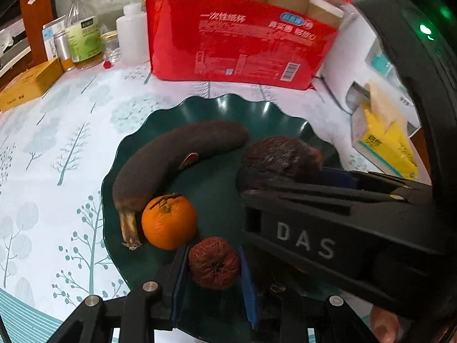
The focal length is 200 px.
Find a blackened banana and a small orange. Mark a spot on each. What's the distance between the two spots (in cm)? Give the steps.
Blackened banana: pixel (167, 157), depth ≈ 14.7 cm
Small orange: pixel (169, 222), depth ≈ 12.3 cm
Gap across the image ≈ 4.8 cm
Depth gap = 14.7 − 12.3 = 2.4 cm
Total distance = √(gap across the image² + depth gap²) = √(4.8² + 2.4²) = 5.4 cm
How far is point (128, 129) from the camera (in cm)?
20.1
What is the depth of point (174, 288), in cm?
7.7
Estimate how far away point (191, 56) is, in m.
0.212
